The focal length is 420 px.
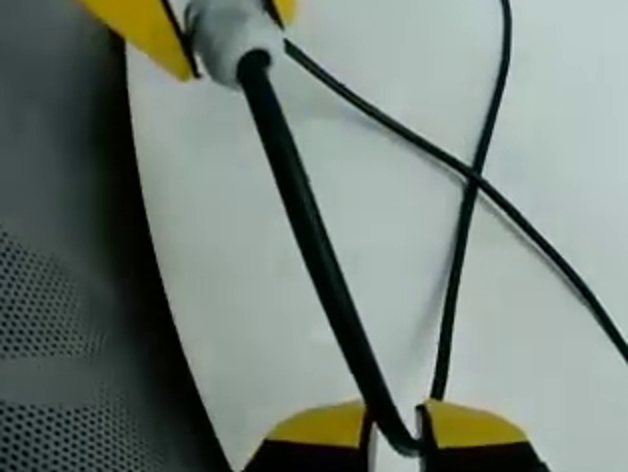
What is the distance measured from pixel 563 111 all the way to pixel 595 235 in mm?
106

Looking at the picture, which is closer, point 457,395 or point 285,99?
point 457,395

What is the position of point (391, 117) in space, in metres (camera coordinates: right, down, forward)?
(0.045, -0.072, 0.244)

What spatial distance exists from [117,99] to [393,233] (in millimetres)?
183

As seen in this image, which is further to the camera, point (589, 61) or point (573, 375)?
point (589, 61)

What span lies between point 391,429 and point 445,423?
0.54 inches

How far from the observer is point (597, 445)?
0.677 ft

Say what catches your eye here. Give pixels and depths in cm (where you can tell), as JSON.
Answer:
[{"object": "gland", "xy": [229, 33], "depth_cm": 8.9}, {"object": "cable", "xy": [309, 237]}]

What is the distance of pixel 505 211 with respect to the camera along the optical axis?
0.239 metres

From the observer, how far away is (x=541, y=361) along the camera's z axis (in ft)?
0.713

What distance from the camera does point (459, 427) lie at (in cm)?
8.8

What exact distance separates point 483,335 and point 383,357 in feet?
0.198

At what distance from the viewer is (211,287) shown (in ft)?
0.646

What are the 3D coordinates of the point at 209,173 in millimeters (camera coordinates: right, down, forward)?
(-55, -32, 213)

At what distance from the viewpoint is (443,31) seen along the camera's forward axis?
0.915 ft

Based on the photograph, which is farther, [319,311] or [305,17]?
[305,17]

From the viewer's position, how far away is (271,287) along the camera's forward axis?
0.665 feet

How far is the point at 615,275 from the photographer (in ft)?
0.813
